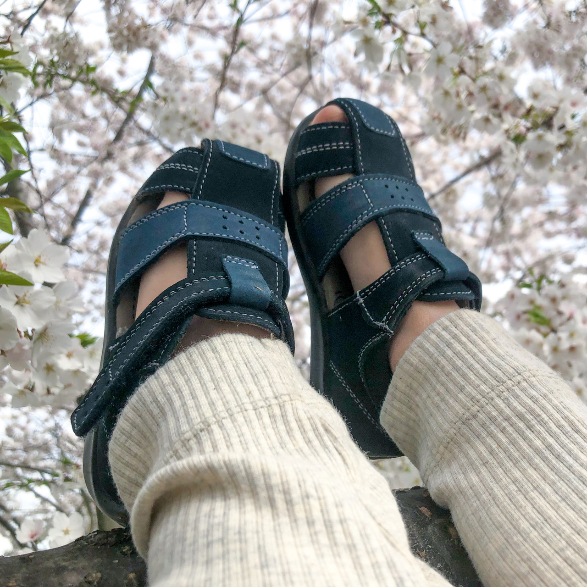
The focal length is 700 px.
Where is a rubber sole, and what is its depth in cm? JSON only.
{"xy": [314, 282], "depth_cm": 29.3}
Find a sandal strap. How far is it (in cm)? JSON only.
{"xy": [188, 226], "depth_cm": 26.0}
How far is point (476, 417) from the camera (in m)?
0.21
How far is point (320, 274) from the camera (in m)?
0.29
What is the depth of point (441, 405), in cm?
21.8
